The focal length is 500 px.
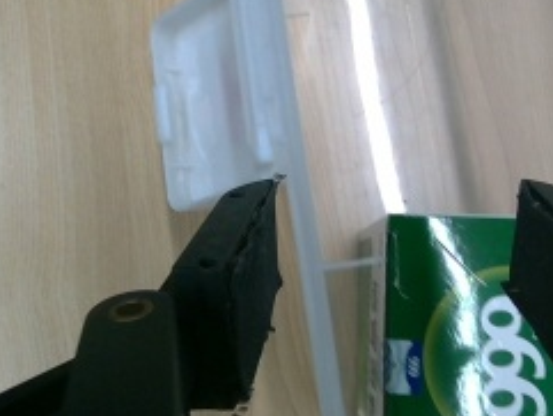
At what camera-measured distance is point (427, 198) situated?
0.226 metres

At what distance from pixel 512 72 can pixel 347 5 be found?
8.9 centimetres

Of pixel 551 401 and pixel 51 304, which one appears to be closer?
pixel 551 401

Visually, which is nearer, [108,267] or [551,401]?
[551,401]

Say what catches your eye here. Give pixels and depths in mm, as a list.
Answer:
- green carton (478, 368): 140 mm

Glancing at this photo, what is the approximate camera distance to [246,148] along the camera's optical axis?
154mm

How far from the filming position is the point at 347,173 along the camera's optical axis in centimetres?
22.9

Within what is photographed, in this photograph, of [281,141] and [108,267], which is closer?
[281,141]

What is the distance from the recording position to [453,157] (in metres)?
0.228

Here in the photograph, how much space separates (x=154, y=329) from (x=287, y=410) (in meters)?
0.170

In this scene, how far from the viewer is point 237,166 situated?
0.157 m

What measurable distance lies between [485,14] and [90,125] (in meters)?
0.196

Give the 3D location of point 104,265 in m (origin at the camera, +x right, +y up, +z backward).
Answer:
(-0.072, -0.024, -0.228)

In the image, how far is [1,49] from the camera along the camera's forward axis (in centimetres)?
24.0

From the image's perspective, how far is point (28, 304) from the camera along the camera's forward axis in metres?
0.227

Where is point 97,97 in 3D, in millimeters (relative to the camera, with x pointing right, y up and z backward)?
(-79, 50, -236)

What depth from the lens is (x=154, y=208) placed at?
0.755 feet

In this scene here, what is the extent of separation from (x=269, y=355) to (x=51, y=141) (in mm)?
133
